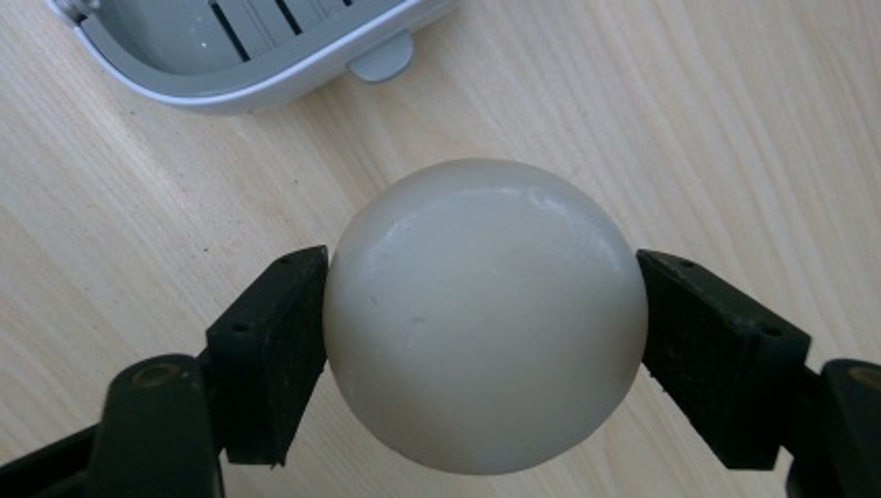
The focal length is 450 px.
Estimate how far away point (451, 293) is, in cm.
7.5
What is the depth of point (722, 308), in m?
0.071
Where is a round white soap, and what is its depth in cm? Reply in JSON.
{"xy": [487, 308], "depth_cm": 7.6}
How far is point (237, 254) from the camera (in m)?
0.173
